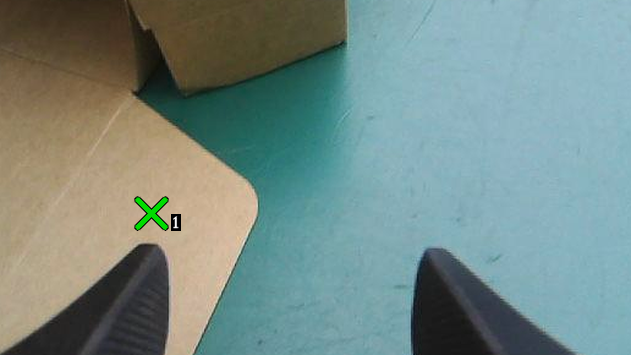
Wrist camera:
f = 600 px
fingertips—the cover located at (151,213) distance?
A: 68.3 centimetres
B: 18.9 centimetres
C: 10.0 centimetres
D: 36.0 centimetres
B
